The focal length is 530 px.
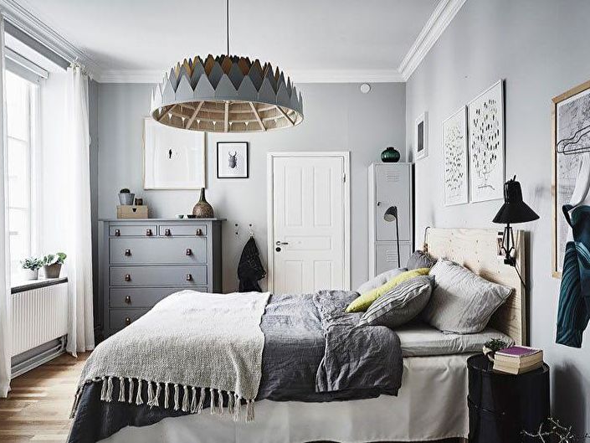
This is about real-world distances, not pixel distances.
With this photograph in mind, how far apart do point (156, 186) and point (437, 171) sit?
293 cm

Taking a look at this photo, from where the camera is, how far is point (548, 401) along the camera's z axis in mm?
2225

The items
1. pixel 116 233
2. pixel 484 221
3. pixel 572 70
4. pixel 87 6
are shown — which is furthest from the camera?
pixel 116 233

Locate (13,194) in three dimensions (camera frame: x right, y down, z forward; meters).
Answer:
(-2.44, -0.23, 4.70)

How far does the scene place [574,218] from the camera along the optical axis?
166cm

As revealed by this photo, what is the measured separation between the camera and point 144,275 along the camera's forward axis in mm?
5201

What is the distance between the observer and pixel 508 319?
2.83 meters

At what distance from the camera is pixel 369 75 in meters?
5.65

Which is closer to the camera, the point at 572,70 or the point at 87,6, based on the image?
the point at 572,70

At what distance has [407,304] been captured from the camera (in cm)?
285

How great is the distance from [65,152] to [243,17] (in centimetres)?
213

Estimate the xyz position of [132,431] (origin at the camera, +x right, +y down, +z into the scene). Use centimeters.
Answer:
(-77, 99, 254)

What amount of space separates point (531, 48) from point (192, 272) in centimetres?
361

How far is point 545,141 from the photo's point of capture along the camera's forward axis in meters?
2.50

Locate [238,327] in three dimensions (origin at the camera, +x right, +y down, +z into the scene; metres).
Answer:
(-0.30, 0.57, 2.86)

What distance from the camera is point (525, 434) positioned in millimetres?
2148

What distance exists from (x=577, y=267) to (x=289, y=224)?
13.7 ft

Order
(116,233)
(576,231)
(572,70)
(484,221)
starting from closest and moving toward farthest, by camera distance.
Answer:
(576,231), (572,70), (484,221), (116,233)

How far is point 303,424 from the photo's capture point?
2592mm

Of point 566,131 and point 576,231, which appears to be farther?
point 566,131

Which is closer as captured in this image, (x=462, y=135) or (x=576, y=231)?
(x=576, y=231)

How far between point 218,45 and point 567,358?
12.5ft

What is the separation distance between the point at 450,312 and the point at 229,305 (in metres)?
1.48
